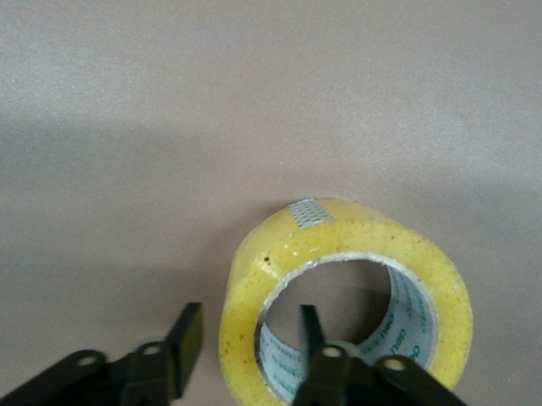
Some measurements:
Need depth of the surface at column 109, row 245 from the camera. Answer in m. 0.175 m
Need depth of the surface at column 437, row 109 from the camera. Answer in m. 0.171 m
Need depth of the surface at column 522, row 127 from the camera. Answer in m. 0.174 m
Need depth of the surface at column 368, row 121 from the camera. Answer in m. 0.170 m
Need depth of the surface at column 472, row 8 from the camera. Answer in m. 0.163 m
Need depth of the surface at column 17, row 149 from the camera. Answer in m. 0.165 m
